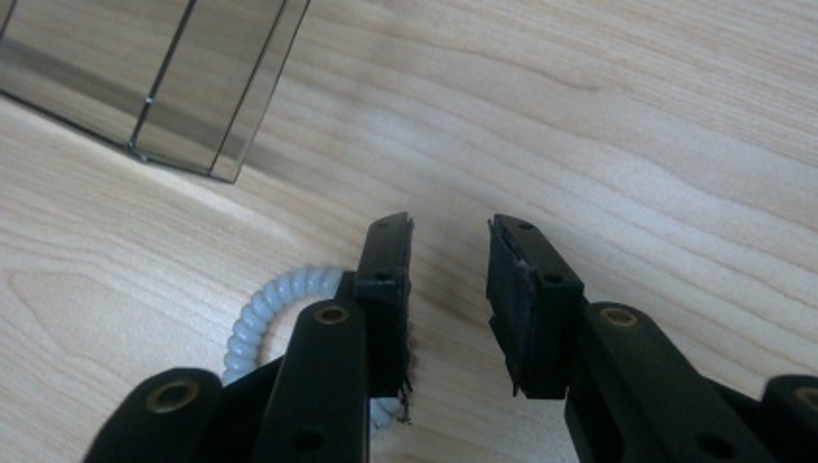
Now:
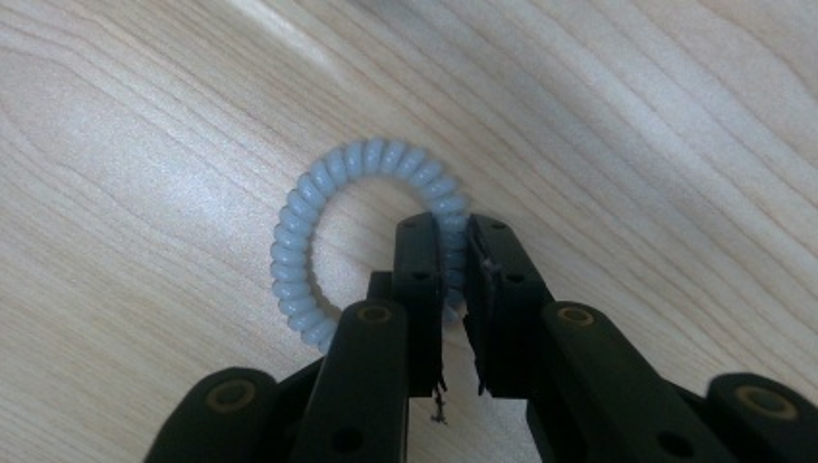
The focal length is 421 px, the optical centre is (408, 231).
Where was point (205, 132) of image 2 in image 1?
[193, 306]
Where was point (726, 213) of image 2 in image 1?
[648, 286]
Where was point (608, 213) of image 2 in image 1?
hidden
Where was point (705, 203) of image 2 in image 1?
[626, 282]
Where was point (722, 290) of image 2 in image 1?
hidden
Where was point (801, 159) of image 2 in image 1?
[694, 228]
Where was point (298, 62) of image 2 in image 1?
[260, 238]
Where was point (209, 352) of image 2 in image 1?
out of view
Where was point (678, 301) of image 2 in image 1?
hidden
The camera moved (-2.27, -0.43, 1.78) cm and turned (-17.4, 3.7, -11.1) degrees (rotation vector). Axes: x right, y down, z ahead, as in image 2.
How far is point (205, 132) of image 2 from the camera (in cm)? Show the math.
Same point in image 1: (193, 306)
Lens distortion: small
With the camera's turn undone = (193, 306) rotated by (17.4, -3.7, 11.1) degrees = (157, 131)
Disparity in x = 157 - 205 = -48 px
Pixels from centre = 157 - 408 = -251 px
Depth = (focal length * move right - pixels from centre * move ahead) / disparity = (421 * (-2.27) - (-251) * 1.78) / (-48) = (-955.67 - (-446.78)) / (-48) = -508.89 / (-48) = 10.6 cm
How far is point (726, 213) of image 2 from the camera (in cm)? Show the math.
Same point in image 1: (648, 286)
Lens distortion: small
With the camera's turn undone = (648, 286) rotated by (17.4, -3.7, 11.1) degrees = (609, 199)
Disparity in x = 609 - 726 = -117 px
Pixels from centre = 609 - 408 = 201 px
Depth = (focal length * move right - pixels from centre * move ahead) / disparity = (421 * (-2.27) - 201 * 1.78) / (-117) = (-955.67 - 357.78) / (-117) = -1313.45 / (-117) = 11.2 cm
